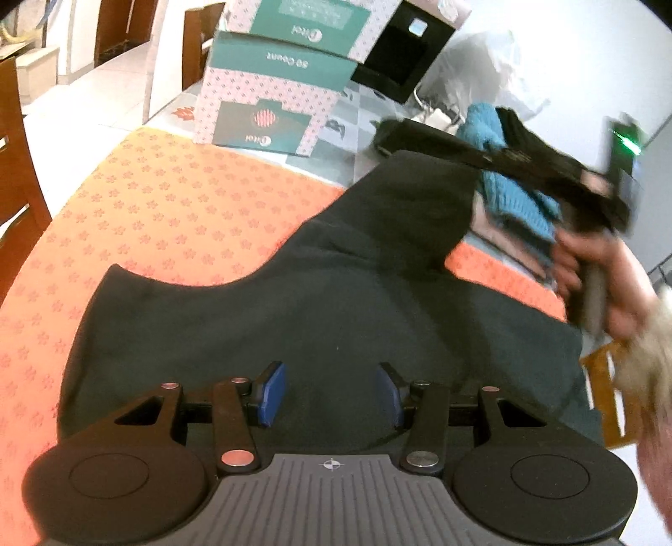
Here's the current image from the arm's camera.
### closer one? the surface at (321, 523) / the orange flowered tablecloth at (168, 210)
the surface at (321, 523)

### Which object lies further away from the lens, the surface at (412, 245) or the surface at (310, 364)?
the surface at (412, 245)

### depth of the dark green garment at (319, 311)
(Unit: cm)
27.2 cm

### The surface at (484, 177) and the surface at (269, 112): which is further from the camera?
the surface at (484, 177)

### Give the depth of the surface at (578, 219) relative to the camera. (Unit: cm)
19.0 cm

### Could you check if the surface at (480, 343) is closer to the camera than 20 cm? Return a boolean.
false

